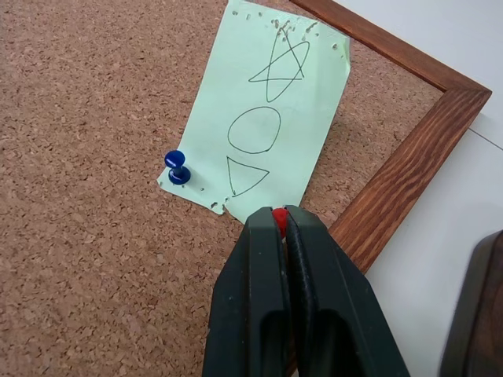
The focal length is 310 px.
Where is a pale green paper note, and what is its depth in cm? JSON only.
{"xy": [257, 127], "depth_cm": 11.7}
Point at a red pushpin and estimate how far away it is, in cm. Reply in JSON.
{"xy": [280, 214], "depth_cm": 9.4}
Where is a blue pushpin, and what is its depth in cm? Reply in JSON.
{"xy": [175, 159], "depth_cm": 10.2}
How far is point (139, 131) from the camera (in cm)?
12.1
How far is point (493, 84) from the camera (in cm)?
18.2
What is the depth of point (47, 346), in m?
0.082
